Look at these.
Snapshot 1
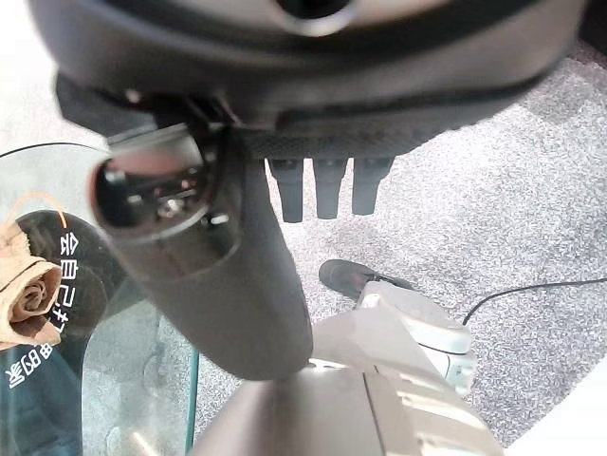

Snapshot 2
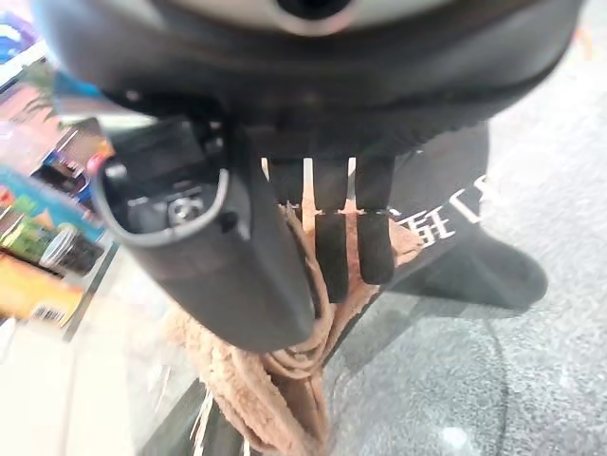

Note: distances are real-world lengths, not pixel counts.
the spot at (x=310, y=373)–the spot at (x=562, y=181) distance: 59 centimeters
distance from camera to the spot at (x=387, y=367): 51 centimeters
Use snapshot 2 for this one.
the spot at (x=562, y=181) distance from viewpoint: 48 centimeters
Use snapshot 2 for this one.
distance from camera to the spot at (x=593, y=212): 43 centimeters
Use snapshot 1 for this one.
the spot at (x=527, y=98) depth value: 57 centimeters
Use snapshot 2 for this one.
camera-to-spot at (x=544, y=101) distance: 58 centimeters
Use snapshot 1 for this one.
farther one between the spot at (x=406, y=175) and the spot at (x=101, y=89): the spot at (x=406, y=175)
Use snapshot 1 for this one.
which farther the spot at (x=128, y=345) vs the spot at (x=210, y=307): the spot at (x=128, y=345)
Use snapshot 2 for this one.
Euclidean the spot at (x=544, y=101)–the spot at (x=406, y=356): 58 centimeters
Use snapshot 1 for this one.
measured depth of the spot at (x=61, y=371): 36 centimeters
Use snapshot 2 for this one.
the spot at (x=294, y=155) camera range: 8 centimeters
